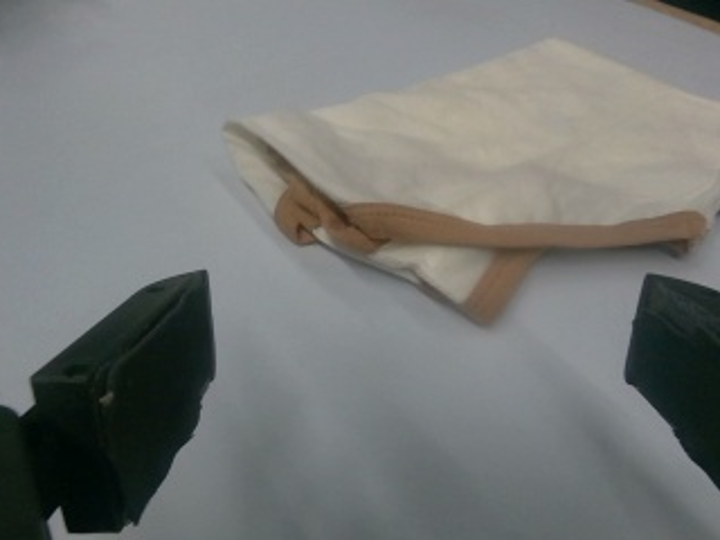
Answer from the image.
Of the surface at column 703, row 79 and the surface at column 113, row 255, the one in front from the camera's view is the surface at column 113, row 255.
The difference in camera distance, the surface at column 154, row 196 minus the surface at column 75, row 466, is 133 millimeters.
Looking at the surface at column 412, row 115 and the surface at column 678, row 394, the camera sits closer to the surface at column 678, row 394.
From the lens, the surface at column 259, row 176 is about 194 millimeters away.
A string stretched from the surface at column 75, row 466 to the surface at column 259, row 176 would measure 145 millimeters.
